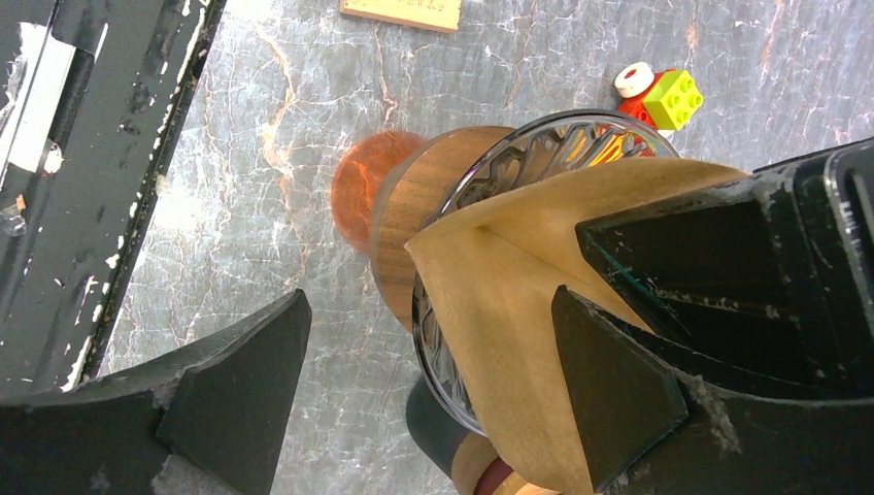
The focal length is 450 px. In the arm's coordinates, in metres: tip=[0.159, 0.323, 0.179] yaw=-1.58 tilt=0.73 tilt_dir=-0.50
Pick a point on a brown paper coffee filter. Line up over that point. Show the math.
Brown paper coffee filter: at (496, 255)
Spot straight below the gripper: (400, 273)
Offset right in the image ~ 0.021 m
Offset up in the image ~ 0.014 m
Image right, in the arm's axes = (cos(yaw), sin(yaw)) = (cos(-1.58), sin(-1.58)) = (-0.009, -1.000)
Image up, in the arm's axes = (-sin(yaw), cos(yaw)) = (1.000, -0.009)
Move = offset right * image right + offset up * image up = 0.021 * (-0.009, -1.000) + 0.014 * (1.000, -0.009) = (0.014, -0.021) m
Goal = tip + move = (0.159, 0.323) + (0.014, -0.021) = (0.173, 0.302) m
Length of the move = sqrt(0.014**2 + (-0.021)**2) = 0.025 m
Lined up already (within 0.02 m)? 0.025 >= 0.02, so no
